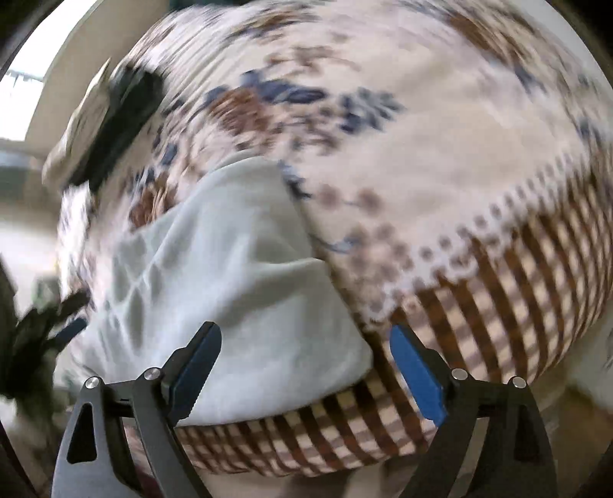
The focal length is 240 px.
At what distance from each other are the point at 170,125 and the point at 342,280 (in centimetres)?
38.8

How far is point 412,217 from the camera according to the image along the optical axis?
0.190 m

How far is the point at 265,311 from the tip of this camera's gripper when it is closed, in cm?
6.2

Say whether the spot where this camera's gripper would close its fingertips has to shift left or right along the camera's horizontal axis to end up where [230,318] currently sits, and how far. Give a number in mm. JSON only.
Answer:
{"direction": "left", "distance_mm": 63}

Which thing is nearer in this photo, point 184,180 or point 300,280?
point 300,280

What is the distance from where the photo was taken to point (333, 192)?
0.705ft

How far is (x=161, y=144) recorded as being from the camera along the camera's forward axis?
1.046ft

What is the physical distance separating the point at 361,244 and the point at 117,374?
396 millimetres

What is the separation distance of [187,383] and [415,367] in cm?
9.2

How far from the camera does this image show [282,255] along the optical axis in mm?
192

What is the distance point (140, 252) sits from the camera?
0.916 ft

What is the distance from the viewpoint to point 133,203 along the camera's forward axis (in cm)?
33.2

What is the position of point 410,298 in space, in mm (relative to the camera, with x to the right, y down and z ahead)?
(90, 34, 185)

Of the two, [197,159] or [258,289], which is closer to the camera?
[258,289]

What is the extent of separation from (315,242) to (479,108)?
23.7 cm

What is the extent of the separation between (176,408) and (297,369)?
0.122 metres

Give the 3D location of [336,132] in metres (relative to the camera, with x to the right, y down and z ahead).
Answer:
(0.033, -0.130, 0.217)

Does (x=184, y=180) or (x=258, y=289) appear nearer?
(x=258, y=289)

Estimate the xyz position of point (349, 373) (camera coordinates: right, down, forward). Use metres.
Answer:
(0.036, 0.092, 0.172)

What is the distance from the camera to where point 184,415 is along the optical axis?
0.064 m

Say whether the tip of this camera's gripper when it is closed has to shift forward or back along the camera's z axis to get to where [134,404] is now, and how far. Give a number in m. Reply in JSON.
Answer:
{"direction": "back", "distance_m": 0.080}

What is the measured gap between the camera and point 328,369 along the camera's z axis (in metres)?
0.172

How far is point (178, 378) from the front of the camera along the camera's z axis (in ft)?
0.224

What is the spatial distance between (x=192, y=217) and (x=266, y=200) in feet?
0.268

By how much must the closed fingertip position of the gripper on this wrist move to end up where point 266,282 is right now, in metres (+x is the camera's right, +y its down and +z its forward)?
(-0.030, -0.018, 0.050)
